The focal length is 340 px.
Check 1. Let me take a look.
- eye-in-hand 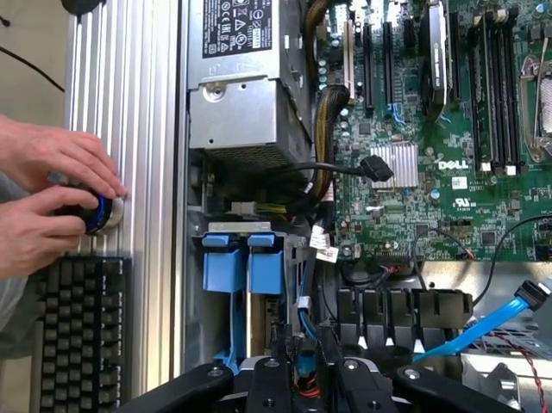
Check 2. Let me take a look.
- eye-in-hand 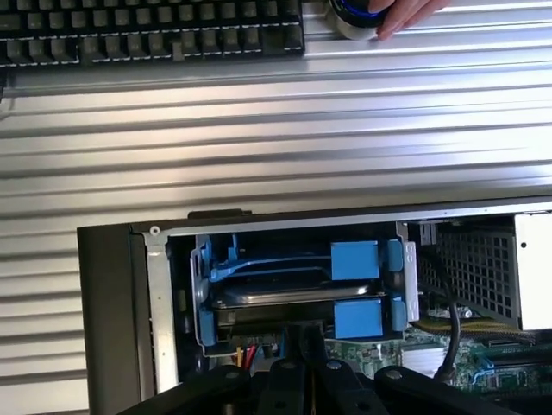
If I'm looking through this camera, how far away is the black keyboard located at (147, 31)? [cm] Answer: 31.2
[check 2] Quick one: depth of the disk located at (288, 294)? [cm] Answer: 19.5
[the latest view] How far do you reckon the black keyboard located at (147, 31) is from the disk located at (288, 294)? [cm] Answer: 27.5
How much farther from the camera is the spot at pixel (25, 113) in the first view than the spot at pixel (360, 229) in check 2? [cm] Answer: 132.2
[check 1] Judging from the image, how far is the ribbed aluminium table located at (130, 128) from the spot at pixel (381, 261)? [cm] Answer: 35.7
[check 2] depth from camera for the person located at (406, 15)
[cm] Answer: 31.0
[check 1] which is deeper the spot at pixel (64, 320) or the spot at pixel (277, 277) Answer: spot at pixel (64, 320)
